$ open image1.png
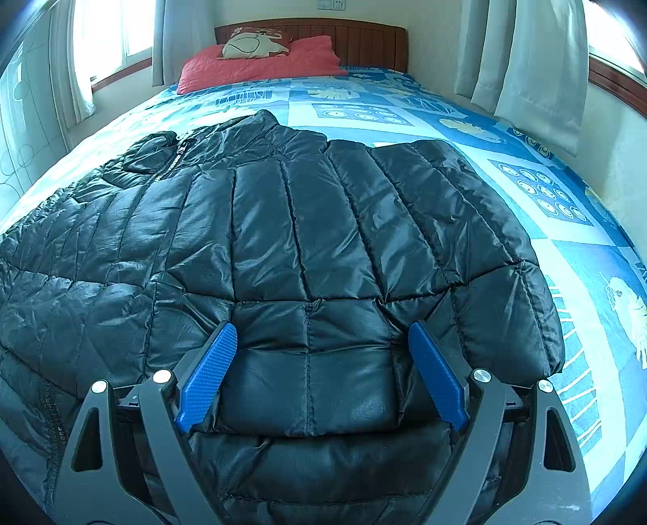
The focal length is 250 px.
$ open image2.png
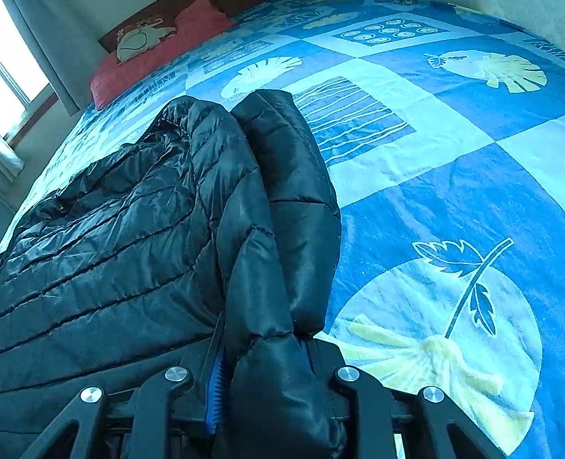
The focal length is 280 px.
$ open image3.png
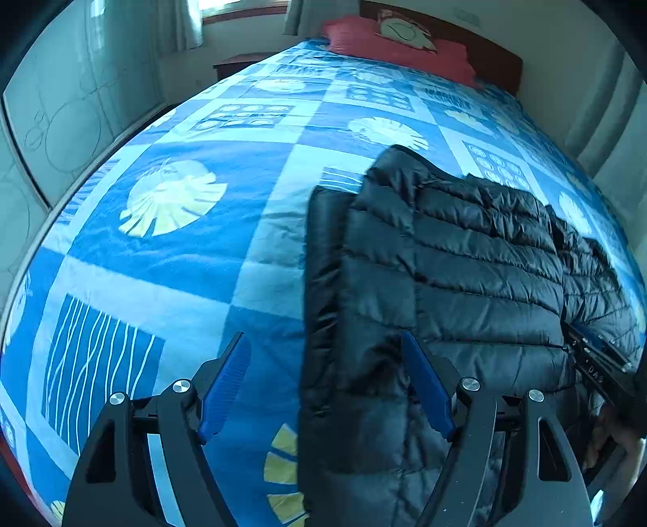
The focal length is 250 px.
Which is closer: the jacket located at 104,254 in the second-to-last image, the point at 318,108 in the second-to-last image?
The jacket located at 104,254 in the second-to-last image.

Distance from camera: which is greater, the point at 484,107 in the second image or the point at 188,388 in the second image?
The point at 484,107 in the second image.

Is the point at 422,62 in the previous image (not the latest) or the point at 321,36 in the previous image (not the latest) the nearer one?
The point at 422,62 in the previous image (not the latest).

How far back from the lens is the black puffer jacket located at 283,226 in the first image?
129 mm.

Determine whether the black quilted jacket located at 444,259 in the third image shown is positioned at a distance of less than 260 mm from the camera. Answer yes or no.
Yes.

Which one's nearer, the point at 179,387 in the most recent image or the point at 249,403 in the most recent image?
The point at 179,387 in the most recent image.

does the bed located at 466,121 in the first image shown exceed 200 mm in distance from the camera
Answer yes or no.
Yes.

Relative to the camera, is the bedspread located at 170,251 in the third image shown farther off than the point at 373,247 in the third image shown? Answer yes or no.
Yes.

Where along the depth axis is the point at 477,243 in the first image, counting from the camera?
113 mm.

